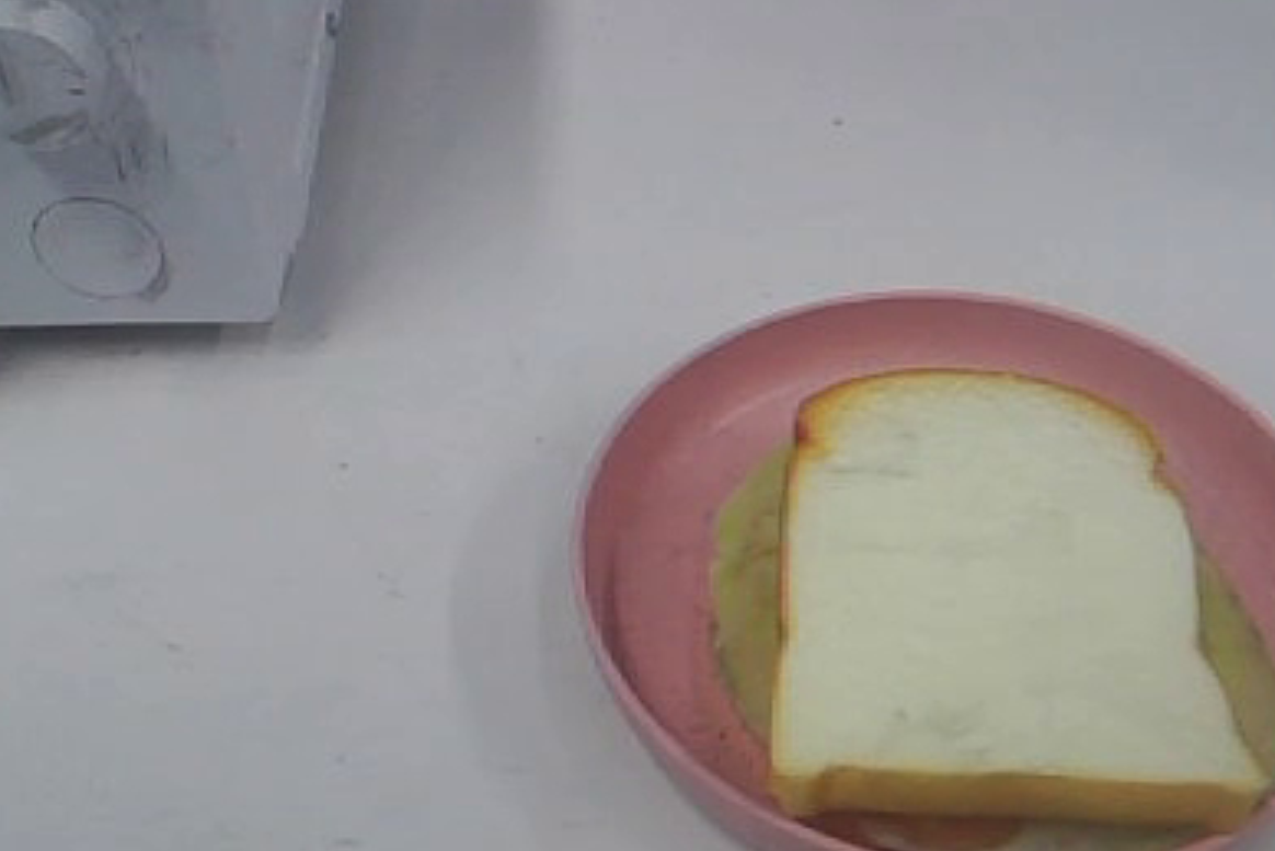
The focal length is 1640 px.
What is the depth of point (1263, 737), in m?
0.387
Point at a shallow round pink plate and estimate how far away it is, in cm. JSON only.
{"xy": [685, 448], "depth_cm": 48.1}
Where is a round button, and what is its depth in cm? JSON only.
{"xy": [100, 251], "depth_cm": 48.0}
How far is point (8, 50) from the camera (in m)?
0.413
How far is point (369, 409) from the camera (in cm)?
50.8
